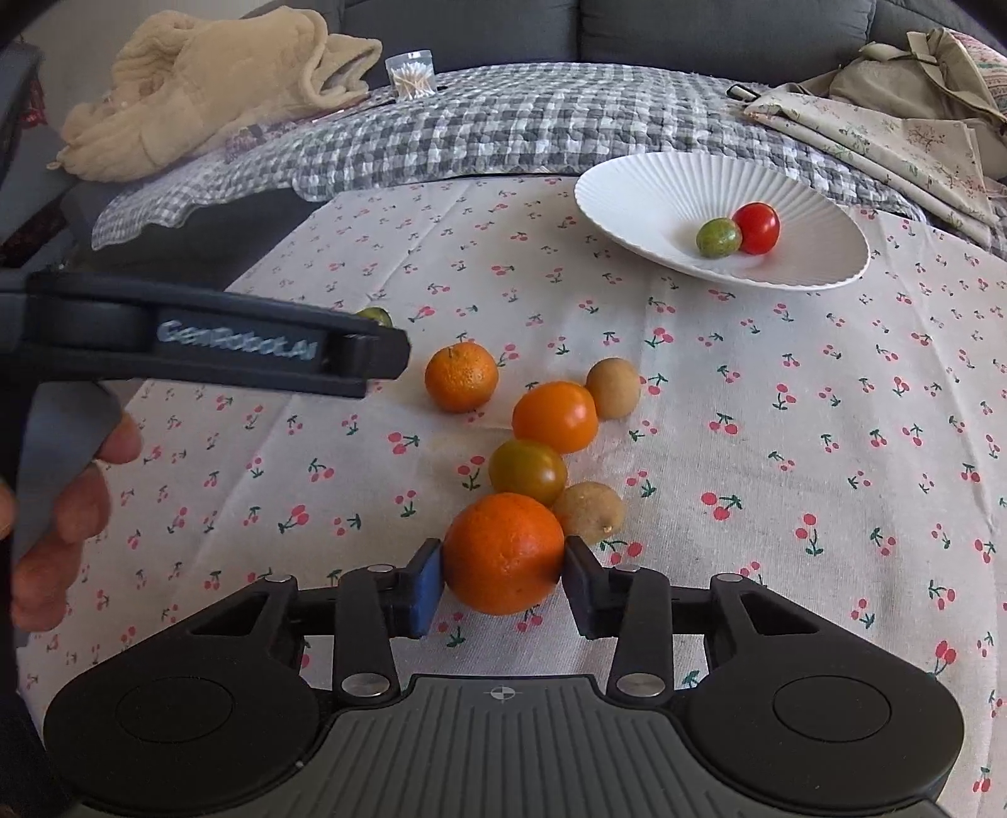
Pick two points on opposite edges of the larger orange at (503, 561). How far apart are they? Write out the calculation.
Physical span ≈ 3.4 cm
Edge pixels: (503, 493), (503, 615)
Span in the image = 615 − 493 = 122 px
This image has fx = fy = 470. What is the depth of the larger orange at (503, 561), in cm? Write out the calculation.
Depth = focal length × physical span ÷ span in the image = 470 × 3.4 ÷ 122 = 13.1 cm
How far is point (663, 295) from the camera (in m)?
0.277
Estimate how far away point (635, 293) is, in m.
0.281
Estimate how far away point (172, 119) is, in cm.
73.3
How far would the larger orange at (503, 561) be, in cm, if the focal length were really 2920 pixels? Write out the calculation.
Depth = focal length × physical span ÷ span in the image = 2920 × 3.4 ÷ 122 = 81.4 cm
